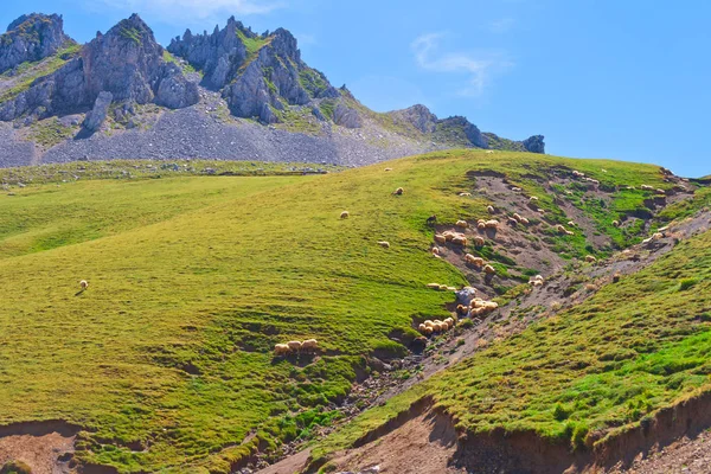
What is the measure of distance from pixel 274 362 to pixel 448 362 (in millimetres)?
12069

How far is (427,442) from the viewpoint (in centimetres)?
2778

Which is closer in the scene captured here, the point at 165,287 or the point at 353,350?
the point at 353,350

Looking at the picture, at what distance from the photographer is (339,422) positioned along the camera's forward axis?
3938 centimetres

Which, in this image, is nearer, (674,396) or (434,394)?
(674,396)

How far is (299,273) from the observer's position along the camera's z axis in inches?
2411

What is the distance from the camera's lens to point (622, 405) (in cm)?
2233

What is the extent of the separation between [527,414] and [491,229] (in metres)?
51.3

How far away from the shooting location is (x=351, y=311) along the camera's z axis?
53375mm

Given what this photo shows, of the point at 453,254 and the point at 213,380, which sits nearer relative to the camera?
the point at 213,380

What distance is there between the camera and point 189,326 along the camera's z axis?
49.3 meters

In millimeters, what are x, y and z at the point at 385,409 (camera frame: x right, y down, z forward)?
(1699, 9694, 37438)

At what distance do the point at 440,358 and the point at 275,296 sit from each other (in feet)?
54.1

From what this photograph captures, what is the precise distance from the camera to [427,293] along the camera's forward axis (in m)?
58.8

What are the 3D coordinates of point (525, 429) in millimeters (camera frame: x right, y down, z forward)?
(5997, 6792, 23484)

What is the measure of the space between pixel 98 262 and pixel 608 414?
5934cm

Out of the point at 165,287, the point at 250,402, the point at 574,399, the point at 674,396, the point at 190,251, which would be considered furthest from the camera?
the point at 190,251

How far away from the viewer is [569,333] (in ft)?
118

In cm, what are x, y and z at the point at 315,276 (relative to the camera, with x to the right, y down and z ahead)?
(-360, 360, 6034)

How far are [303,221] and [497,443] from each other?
187ft

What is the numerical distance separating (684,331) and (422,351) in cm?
2288

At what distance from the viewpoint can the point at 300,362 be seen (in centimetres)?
4634

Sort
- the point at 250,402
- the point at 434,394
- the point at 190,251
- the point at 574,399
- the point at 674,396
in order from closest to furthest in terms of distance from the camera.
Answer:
the point at 674,396 < the point at 574,399 < the point at 434,394 < the point at 250,402 < the point at 190,251
